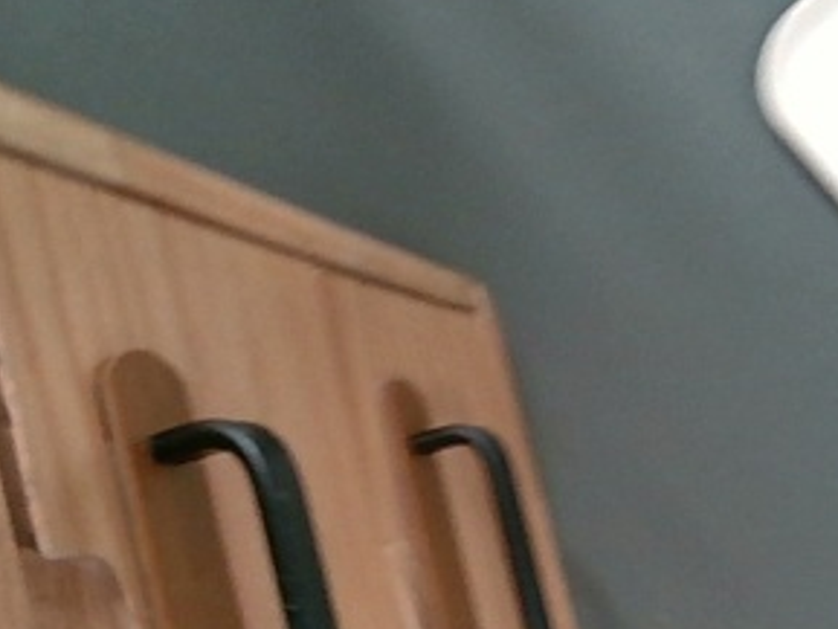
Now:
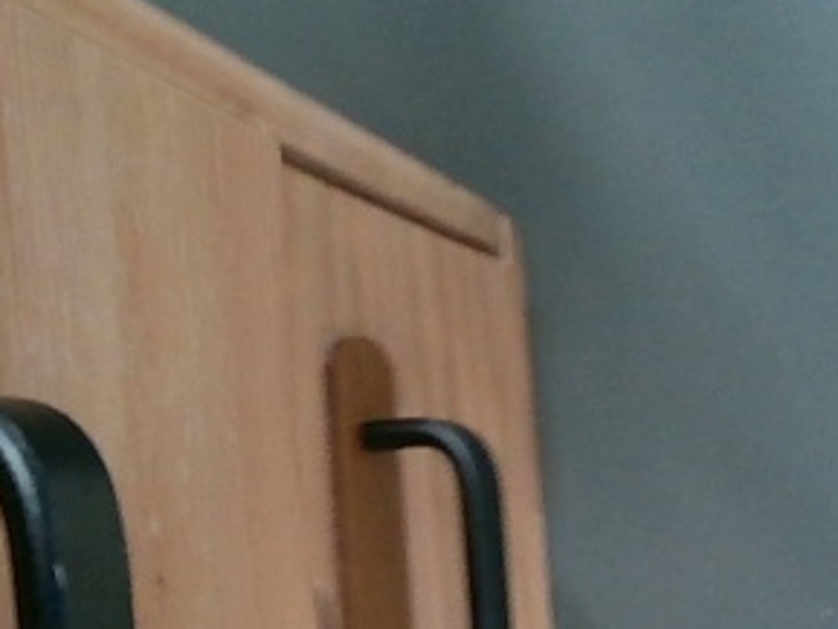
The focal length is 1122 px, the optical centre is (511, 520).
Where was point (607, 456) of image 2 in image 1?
[583, 448]
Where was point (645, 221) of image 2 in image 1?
[579, 271]
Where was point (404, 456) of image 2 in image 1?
[441, 458]
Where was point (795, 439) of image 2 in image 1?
[717, 409]
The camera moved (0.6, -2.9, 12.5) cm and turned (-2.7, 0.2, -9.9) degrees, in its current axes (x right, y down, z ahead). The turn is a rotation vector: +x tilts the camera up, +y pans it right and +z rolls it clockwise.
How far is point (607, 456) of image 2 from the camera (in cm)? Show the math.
In image 1: (583, 448)
Lens distortion: small
Without the rotation = (583, 448) rotated by (2.7, -0.2, 9.9) degrees = (595, 408)
Shift in y = 408 − 456 = -48 px
Pixels from centre = 408 − 520 = -112 px
Depth = (focal length × move down − pixels from centre × move ahead) / shift = (1122 × (-2.9) − (-112) × 12.5) / (-48) = (-3253.8 − (-1400)) / (-48) = -1853.8 / (-48) = 38.6 cm
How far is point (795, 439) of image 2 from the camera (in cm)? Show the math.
In image 1: (717, 409)
Lens distortion: small
Without the rotation = (717, 409) rotated by (2.7, -0.2, 9.9) degrees = (735, 393)
Shift in x = 735 − 795 = -60 px
Pixels from centre = 735 − 511 = 224 px
Depth = (focal length × move right − pixels from centre × move ahead) / shift = (1122 × 0.6 − 224 × 12.5) / (-60) = (673.2 − 2800) / (-60) = -2126.8 / (-60) = 35.4 cm
